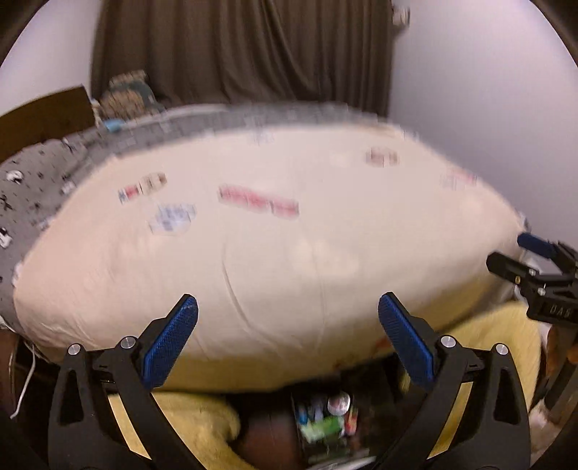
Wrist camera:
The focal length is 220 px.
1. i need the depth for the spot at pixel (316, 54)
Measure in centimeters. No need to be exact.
approx. 135 cm
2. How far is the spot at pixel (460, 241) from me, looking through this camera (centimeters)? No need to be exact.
approx. 28 cm
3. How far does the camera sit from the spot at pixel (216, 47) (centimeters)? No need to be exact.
approx. 114 cm
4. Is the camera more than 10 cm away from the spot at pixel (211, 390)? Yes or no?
yes
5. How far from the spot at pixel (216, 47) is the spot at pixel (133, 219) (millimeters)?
approx. 1587 mm
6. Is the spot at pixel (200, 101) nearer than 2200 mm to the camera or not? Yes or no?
yes
